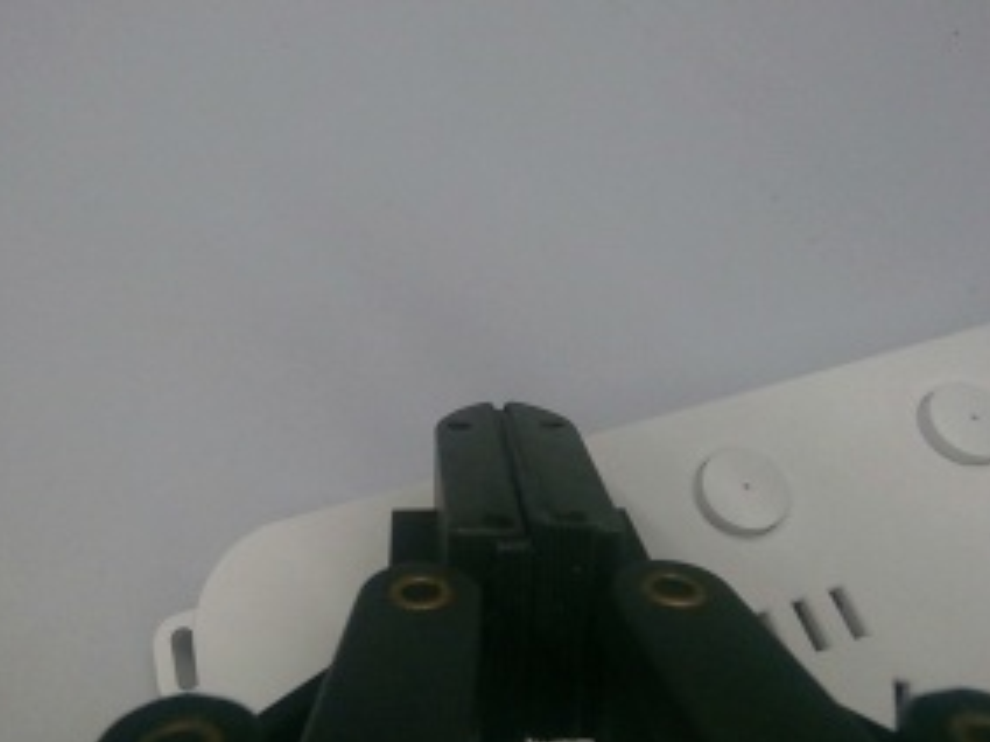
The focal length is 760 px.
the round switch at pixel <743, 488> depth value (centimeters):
12
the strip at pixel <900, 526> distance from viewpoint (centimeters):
12
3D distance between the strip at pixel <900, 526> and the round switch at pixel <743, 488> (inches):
1
